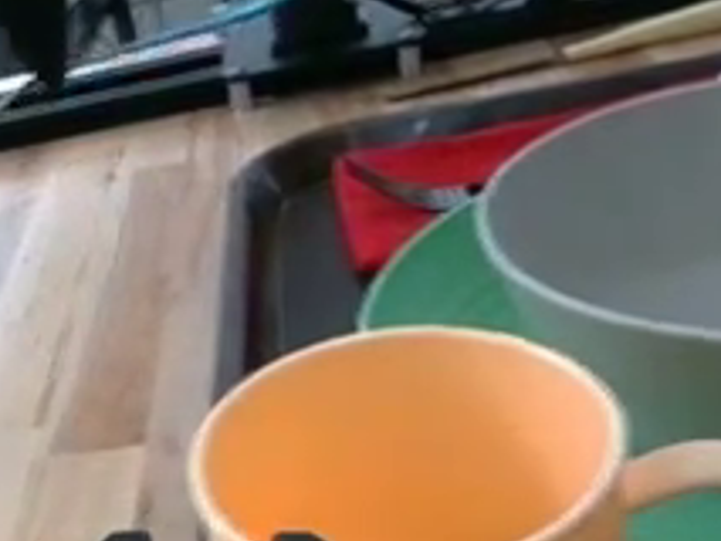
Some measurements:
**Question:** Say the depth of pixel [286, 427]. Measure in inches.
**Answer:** The camera is 9.8 in from pixel [286, 427].

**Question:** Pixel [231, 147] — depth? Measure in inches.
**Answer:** Somewhere near 25.8 in.

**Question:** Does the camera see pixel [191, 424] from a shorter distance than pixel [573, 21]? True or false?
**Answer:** true

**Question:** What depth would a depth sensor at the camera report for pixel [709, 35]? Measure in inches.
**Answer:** 27.2 in, roughly.

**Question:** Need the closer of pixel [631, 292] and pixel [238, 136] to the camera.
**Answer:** pixel [631, 292]

